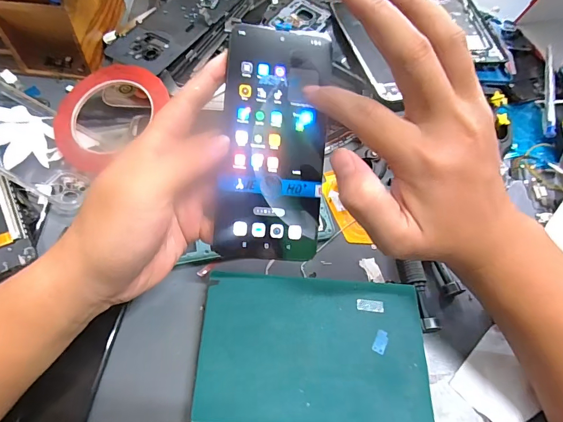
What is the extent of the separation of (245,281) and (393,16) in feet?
0.669

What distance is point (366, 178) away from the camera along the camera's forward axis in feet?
0.686

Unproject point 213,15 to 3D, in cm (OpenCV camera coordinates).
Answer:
(-7.5, -21.4, 40.0)

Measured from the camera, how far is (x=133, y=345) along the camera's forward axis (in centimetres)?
27.7

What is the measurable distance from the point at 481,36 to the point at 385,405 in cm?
42.2

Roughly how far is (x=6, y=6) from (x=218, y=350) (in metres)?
0.380

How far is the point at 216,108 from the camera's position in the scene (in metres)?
0.251

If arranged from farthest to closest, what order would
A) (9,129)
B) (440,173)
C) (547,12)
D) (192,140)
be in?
(547,12), (9,129), (192,140), (440,173)

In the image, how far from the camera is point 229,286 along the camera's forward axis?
290 millimetres

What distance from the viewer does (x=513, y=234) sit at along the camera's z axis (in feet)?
0.802

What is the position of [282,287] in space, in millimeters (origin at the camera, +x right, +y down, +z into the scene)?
(0, 61, 293)

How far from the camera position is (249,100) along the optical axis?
0.256 meters

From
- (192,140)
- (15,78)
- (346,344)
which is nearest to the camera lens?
(192,140)

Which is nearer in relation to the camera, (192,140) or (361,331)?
(192,140)

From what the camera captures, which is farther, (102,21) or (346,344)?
(102,21)

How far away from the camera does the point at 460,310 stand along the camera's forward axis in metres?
0.314

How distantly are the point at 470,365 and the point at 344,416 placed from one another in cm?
11.2

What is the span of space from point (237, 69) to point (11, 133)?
0.788 ft

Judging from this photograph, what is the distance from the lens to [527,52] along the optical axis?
47.5 centimetres

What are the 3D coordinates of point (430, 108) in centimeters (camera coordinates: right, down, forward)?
(8.1, -5.6, 20.8)

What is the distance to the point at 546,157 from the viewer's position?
395 mm

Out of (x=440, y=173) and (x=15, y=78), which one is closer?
(x=440, y=173)

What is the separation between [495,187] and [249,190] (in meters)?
0.153
